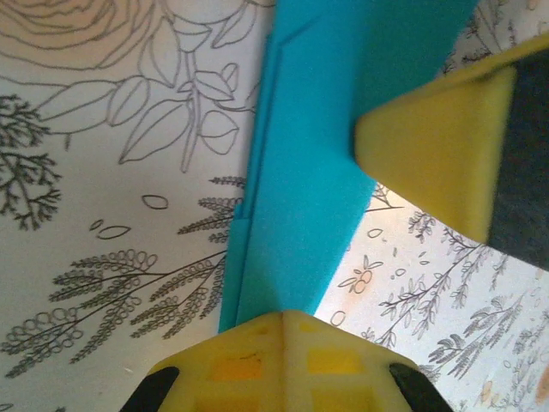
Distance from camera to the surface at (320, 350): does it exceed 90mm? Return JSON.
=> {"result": false}
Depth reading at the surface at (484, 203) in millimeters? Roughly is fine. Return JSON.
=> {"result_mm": 65}
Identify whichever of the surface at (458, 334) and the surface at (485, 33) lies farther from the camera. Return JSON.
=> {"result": "surface at (458, 334)"}
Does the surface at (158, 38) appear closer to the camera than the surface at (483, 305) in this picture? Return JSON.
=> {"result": true}
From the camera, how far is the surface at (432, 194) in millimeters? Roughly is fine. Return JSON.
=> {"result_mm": 72}
